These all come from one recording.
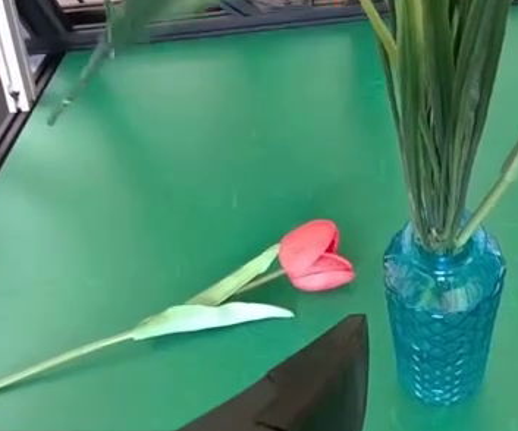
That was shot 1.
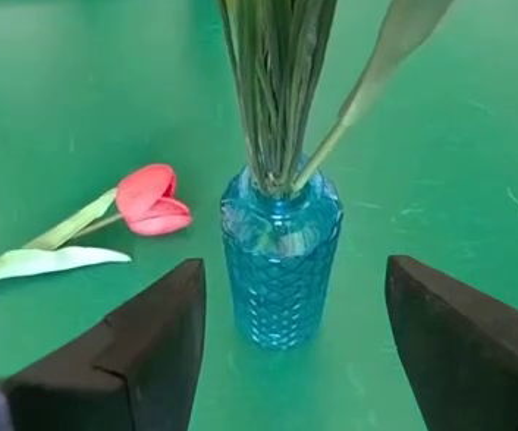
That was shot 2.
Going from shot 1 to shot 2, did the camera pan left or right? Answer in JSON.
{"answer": "right"}

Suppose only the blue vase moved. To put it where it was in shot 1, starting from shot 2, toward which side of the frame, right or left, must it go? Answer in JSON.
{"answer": "right"}

